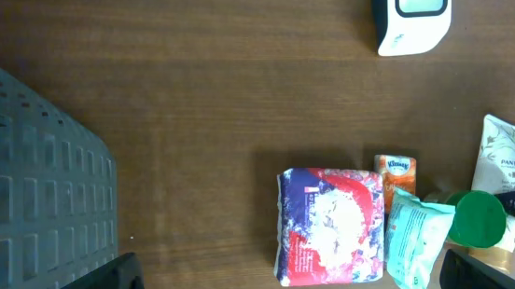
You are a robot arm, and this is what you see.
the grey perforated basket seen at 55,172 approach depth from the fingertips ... 142 millimeters
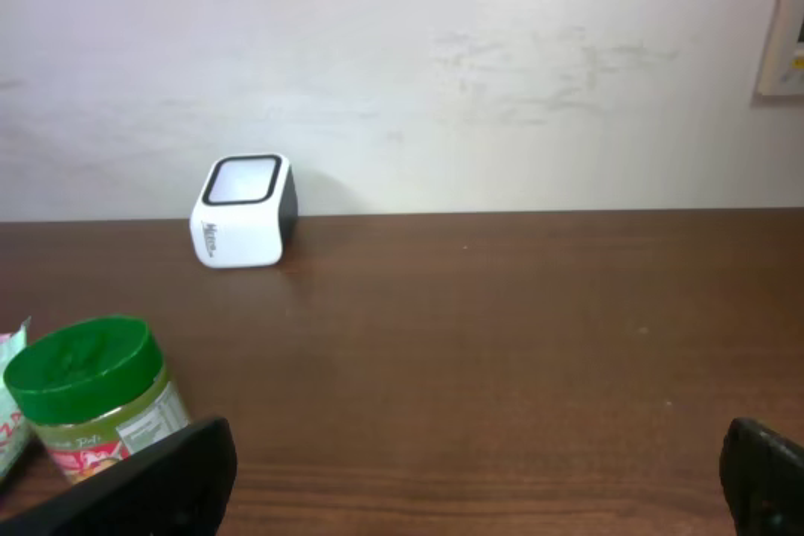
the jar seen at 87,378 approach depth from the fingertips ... 124 millimeters
